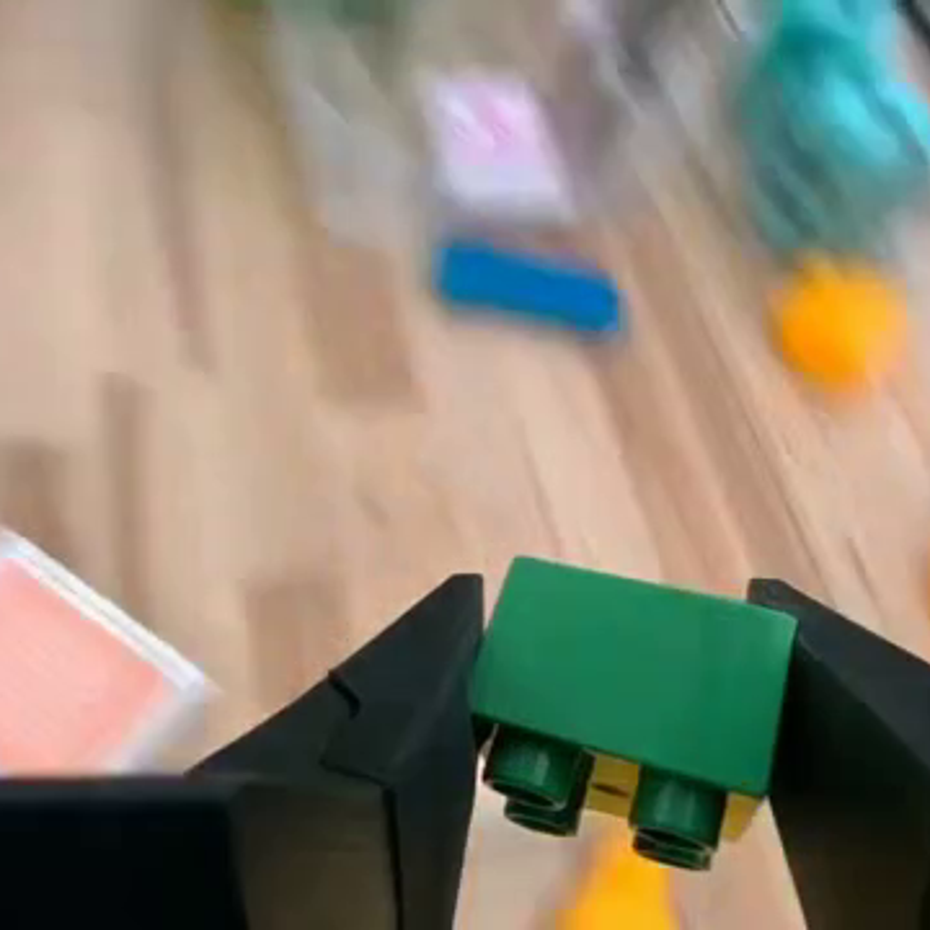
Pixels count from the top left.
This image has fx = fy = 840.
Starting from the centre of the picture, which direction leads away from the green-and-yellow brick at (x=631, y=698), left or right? left
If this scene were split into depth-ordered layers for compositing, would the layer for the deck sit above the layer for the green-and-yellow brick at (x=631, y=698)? no
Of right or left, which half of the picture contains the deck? left
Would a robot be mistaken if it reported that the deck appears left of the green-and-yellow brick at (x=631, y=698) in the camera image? no
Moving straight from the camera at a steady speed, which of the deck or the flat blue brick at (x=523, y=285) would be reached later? the flat blue brick
